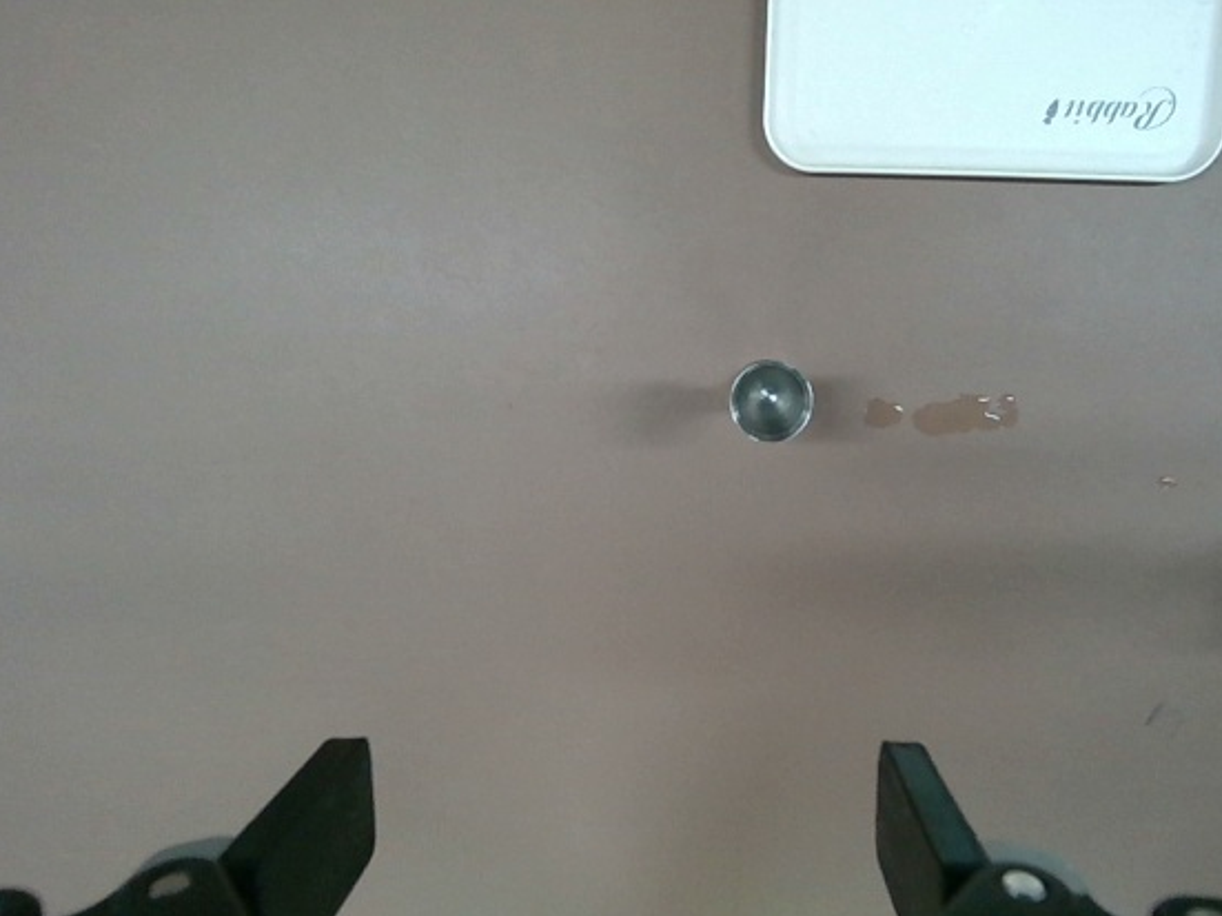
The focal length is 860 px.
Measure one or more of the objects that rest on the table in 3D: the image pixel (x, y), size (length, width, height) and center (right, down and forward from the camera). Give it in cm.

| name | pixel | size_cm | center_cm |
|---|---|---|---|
| small metal cup | [770, 400] | [4.6, 4.5, 10.9] | [10.0, -4.0, 55.0] |

